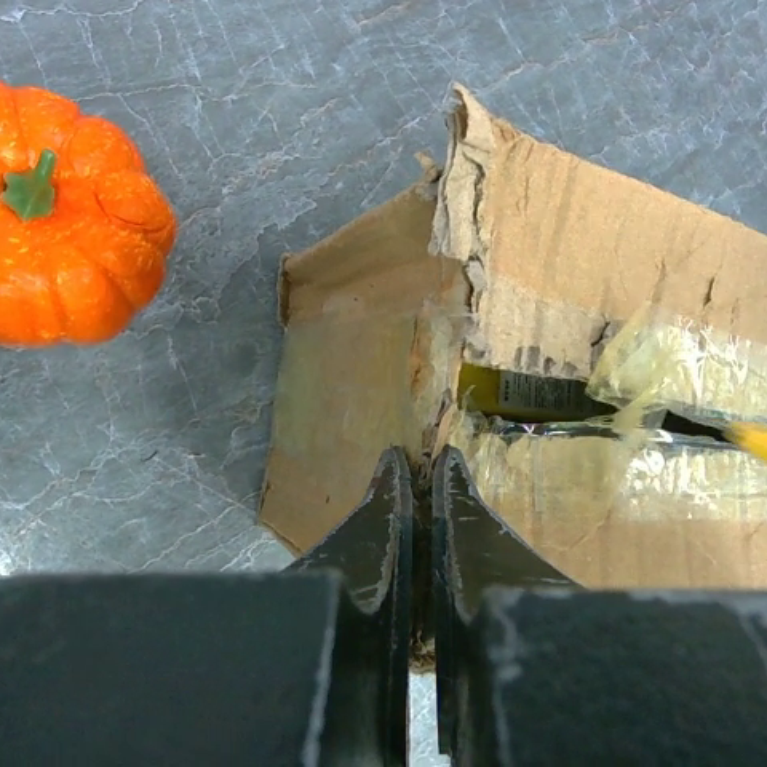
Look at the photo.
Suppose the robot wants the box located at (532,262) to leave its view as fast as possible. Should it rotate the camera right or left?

Left.

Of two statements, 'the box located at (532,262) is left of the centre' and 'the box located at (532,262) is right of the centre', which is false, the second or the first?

The first.

